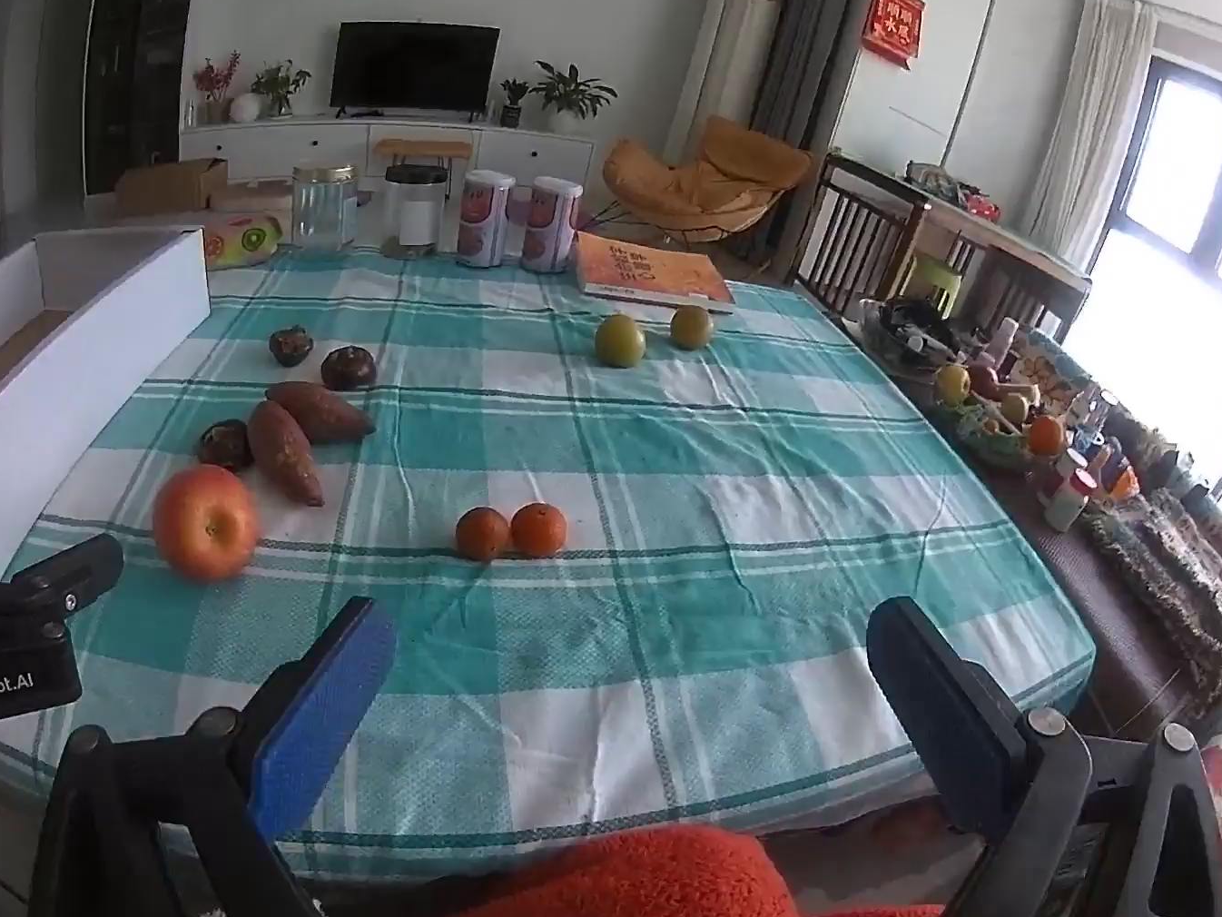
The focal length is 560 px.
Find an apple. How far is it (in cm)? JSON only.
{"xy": [208, 529], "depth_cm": 23.6}
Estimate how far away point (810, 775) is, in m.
0.255
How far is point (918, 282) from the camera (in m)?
2.057
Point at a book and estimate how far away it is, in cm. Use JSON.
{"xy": [611, 267], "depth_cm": 70.4}
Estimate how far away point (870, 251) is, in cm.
203.2
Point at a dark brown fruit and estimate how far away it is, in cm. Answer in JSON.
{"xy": [222, 443], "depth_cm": 31.8}
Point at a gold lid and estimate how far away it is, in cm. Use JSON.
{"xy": [309, 172], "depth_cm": 55.7}
